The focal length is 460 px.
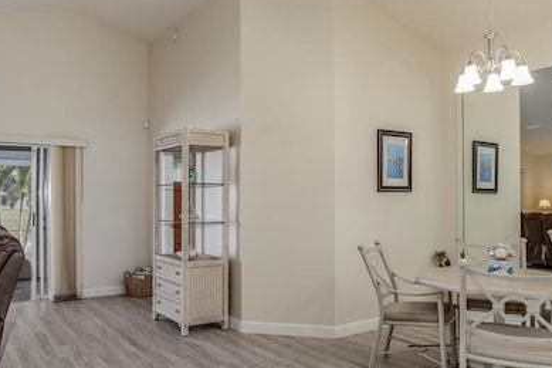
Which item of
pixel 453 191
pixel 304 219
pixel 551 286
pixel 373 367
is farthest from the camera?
pixel 453 191

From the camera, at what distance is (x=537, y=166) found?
484 centimetres

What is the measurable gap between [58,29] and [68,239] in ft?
8.99

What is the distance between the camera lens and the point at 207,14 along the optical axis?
5035mm

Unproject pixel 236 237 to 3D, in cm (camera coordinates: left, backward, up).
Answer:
(40, -451, -54)

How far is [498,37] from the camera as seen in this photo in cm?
492

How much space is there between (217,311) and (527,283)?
8.78ft

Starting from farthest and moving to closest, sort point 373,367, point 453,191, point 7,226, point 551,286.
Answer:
point 7,226, point 453,191, point 373,367, point 551,286

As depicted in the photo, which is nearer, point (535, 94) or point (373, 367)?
point (373, 367)

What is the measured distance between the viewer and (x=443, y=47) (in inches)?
215

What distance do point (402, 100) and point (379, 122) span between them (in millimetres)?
452

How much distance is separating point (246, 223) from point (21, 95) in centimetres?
344

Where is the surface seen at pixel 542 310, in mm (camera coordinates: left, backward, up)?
(-1877, -3433, -900)

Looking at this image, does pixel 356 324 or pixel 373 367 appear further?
pixel 356 324

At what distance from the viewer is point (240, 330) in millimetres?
4378

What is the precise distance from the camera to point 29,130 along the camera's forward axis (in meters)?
5.54

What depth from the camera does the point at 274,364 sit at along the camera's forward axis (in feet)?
11.7

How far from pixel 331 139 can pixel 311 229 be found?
0.86 meters

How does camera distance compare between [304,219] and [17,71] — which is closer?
[304,219]

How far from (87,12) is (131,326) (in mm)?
3990

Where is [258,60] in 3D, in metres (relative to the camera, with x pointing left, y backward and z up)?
(0.18, -4.45, 1.19)

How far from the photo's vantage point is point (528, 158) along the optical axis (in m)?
4.91

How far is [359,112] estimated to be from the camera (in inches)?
181
